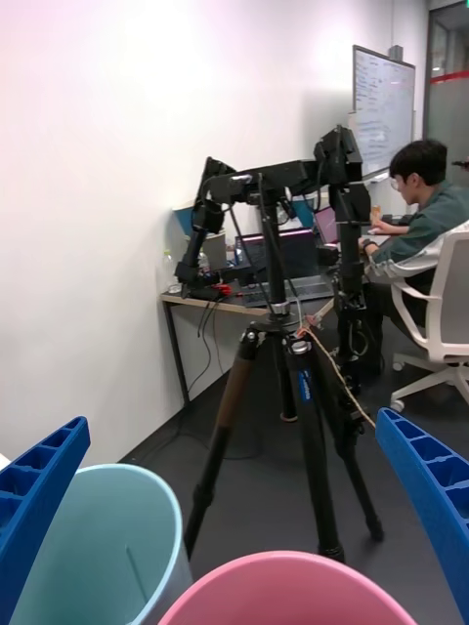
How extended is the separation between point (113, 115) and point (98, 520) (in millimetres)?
1554

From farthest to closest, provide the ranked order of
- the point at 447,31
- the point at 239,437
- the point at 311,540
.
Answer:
1. the point at 447,31
2. the point at 239,437
3. the point at 311,540

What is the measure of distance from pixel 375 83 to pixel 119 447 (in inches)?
124.85

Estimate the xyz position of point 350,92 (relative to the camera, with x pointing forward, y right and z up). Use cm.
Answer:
(332.3, 104.9, 195.8)

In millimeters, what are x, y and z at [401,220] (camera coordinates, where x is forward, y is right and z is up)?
(2397, 1072, 600)

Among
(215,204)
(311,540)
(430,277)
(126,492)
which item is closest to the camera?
(126,492)

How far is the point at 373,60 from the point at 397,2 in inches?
73.49

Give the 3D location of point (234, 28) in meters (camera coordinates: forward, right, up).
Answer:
(2.028, 0.025, 1.538)

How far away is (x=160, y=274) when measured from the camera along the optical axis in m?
1.832

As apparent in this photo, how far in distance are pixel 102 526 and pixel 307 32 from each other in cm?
319.4

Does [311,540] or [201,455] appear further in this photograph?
[201,455]

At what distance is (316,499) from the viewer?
769 millimetres

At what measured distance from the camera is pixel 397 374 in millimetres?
2188

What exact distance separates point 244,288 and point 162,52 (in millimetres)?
1100

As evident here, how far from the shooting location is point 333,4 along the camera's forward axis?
2.880 metres

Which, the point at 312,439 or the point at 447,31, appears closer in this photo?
the point at 312,439

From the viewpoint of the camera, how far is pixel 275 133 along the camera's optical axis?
8.083 feet

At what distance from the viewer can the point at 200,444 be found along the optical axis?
5.999ft

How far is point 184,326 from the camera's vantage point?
2001 millimetres

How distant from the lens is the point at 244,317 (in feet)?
7.948

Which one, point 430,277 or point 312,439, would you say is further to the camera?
point 430,277

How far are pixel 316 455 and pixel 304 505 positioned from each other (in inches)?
32.79

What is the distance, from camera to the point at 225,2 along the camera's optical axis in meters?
1.945
